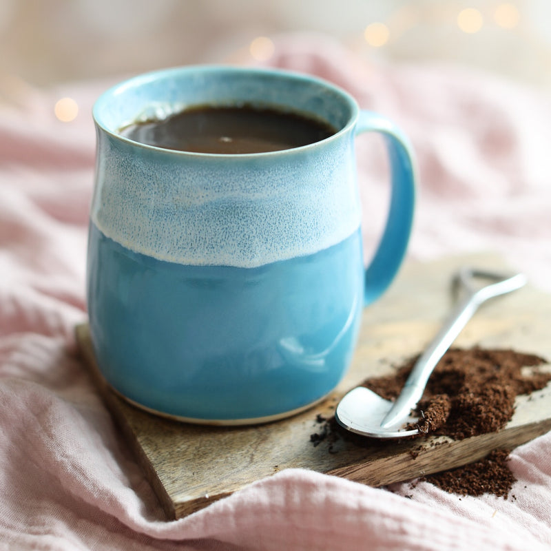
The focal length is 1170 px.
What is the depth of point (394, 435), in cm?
34.9
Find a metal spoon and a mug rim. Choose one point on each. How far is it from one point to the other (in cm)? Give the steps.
Metal spoon: pixel (399, 411), depth ≈ 35.9 cm
Mug rim: pixel (229, 70), depth ≈ 39.5 cm
Offset across the image ≈ 12.4 cm
Depth offset = 39.5 - 35.9 = 3.6 cm
Straight-line distance = √(offset across the image² + depth offset²) = √(12.4² + 3.6²) = 12.9 cm
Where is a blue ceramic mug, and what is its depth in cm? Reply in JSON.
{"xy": [233, 251], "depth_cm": 33.6}
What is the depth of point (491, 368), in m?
0.396
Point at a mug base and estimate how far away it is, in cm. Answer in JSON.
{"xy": [220, 421], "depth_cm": 36.0}
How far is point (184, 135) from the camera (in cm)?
37.1
